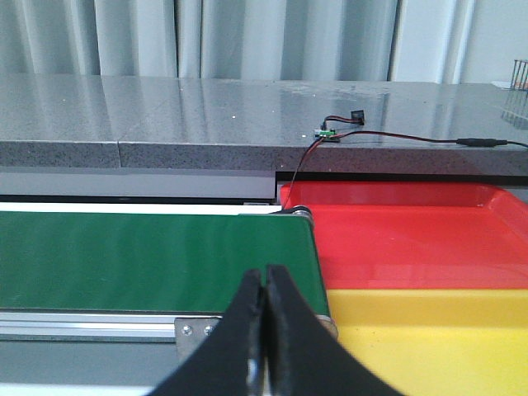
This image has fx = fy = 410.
Question: How far would my fingertips travel in a straight line to get to the red tray at (388, 235) (inches)?
Answer: 17.4

Question: How far would my fingertips travel in a straight line to get to the yellow tray at (451, 342) (inches)?
Answer: 12.0

